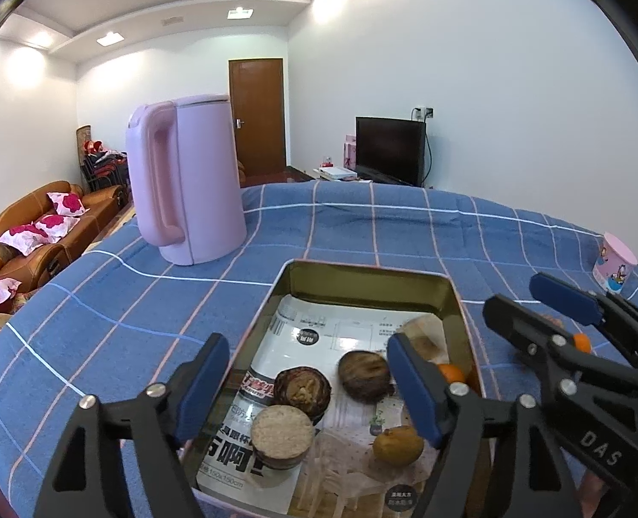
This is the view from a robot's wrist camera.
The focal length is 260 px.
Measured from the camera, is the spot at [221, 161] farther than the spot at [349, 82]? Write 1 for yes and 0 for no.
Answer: 0
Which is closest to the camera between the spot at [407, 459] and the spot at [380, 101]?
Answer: Looking at the spot at [407, 459] and the spot at [380, 101], the camera sits closer to the spot at [407, 459].
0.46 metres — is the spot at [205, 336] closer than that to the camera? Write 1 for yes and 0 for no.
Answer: 1
